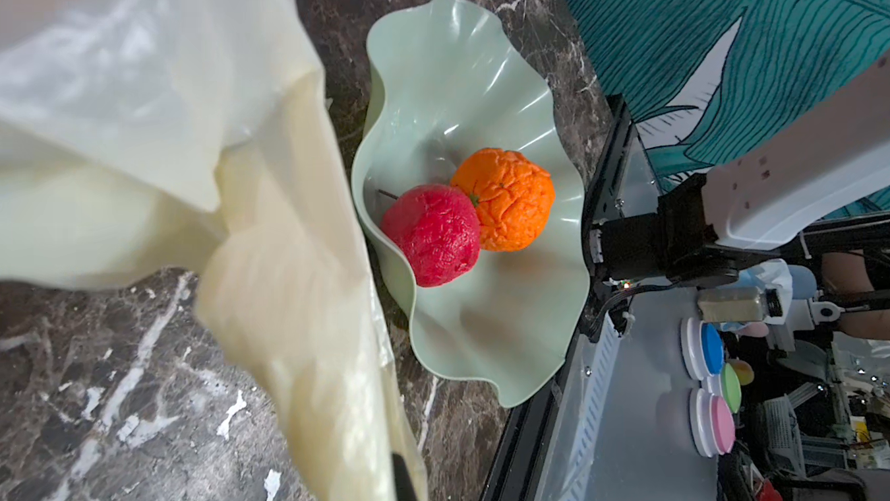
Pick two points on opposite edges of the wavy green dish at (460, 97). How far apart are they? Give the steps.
Real size ≈ 21.1 cm
Edges: (404, 10), (537, 390)
Apparent size = √((537 - 404)² + (390 - 10)²) = 403 px
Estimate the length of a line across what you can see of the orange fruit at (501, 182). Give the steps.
Real size ≈ 6.5 cm
Edges: (485, 149), (531, 243)
Apparent size = √((531 - 485)² + (243 - 149)²) = 105 px
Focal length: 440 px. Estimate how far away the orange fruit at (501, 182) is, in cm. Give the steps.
Distance = focal length × real size / apparent size = 440 × 6.5 / 105 = 27.2 cm
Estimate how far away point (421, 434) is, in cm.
27.2
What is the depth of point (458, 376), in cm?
21.0
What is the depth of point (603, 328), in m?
0.481
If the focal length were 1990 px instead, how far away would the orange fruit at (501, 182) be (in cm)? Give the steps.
Distance = focal length × real size / apparent size = 1990 × 6.5 / 105 = 123.2 cm
